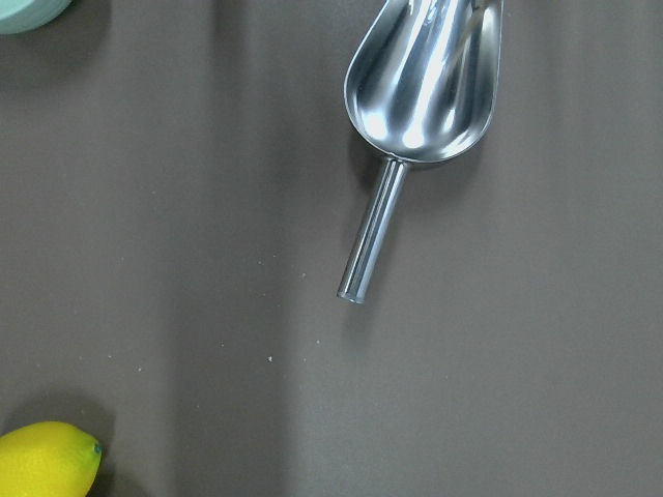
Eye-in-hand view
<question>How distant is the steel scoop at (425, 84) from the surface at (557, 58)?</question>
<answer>0.104 m</answer>
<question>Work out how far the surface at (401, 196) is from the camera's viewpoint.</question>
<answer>0.347 m</answer>
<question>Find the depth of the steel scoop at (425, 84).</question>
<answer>0.324 m</answer>
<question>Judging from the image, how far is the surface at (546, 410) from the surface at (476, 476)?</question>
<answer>0.069 m</answer>
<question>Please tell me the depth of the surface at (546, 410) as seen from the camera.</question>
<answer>0.341 m</answer>
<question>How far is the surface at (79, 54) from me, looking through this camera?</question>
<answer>0.358 m</answer>
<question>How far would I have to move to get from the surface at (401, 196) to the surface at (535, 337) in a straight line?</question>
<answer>0.139 m</answer>
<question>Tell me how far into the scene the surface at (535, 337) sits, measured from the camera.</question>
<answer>0.342 m</answer>
